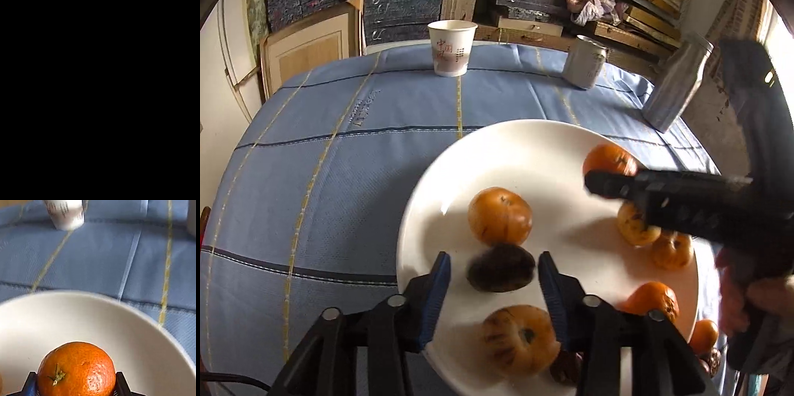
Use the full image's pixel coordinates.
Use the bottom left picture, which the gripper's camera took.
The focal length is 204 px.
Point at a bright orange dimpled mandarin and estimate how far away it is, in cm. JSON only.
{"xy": [76, 379], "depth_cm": 10.0}
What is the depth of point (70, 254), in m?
0.272
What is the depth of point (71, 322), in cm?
18.2
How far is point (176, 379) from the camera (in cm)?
12.8
